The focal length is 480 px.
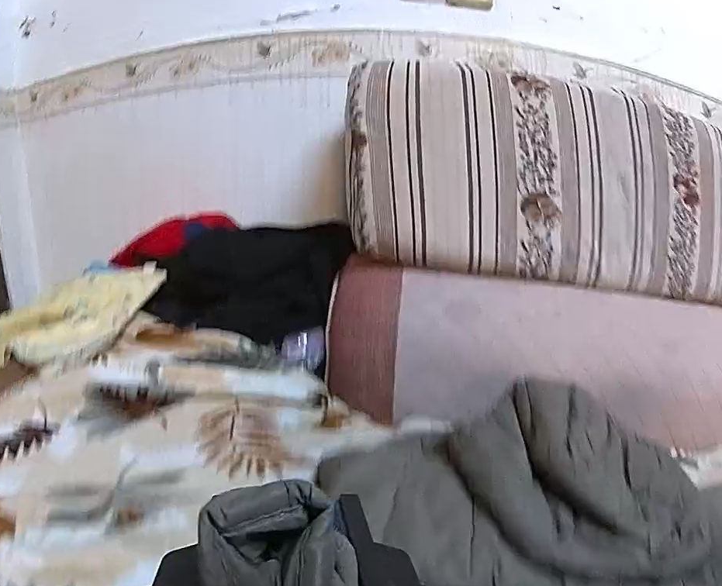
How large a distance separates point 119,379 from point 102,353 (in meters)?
0.107

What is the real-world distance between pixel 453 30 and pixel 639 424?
2.425 feet

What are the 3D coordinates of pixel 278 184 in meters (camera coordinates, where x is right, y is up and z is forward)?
(-0.154, 0.217, 0.914)

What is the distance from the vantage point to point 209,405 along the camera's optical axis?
589 millimetres

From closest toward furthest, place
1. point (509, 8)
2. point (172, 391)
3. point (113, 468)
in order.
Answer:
point (113, 468) < point (172, 391) < point (509, 8)

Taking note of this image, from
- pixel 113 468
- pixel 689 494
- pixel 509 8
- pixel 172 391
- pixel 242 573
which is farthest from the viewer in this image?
pixel 509 8

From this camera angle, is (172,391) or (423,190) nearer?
(172,391)

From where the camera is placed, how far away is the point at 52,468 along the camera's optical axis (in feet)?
1.466

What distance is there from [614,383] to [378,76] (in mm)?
554

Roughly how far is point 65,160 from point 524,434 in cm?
108.7

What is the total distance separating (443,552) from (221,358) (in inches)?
17.75

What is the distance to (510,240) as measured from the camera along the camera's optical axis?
0.675 m

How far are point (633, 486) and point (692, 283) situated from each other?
46.5 centimetres

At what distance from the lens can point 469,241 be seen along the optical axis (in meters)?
0.677

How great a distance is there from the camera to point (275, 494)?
0.298 ft

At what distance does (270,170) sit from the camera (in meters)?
0.909

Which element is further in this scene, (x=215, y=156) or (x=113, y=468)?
(x=215, y=156)

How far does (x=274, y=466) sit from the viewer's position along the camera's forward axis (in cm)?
51.0

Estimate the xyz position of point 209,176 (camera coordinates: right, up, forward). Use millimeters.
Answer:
(-299, 247, 925)

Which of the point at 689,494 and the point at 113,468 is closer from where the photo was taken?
the point at 689,494

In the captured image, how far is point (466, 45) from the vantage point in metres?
0.804

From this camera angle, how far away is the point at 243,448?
1.744ft

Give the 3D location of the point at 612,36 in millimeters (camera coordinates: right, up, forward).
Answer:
(507, 527, 754)
